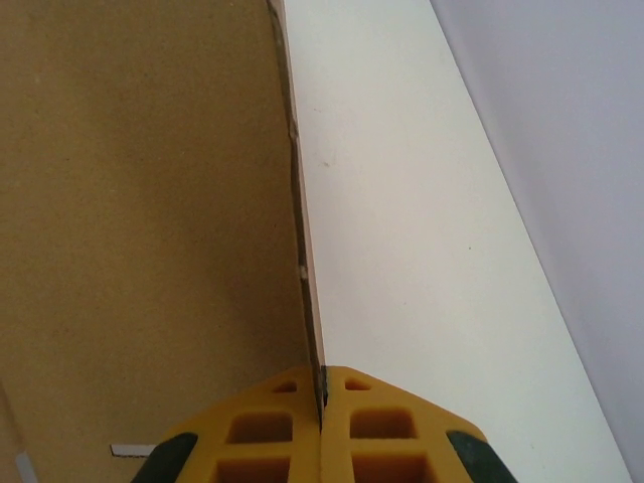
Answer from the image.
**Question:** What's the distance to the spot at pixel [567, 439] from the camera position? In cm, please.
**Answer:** 41.3 cm

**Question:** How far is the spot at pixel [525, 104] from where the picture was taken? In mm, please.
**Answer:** 409 mm

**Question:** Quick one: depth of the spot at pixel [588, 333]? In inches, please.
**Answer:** 18.3 in

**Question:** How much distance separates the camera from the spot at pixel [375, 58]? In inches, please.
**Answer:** 12.3 in

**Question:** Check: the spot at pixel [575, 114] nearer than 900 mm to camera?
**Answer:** Yes

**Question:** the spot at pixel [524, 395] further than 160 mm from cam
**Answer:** Yes

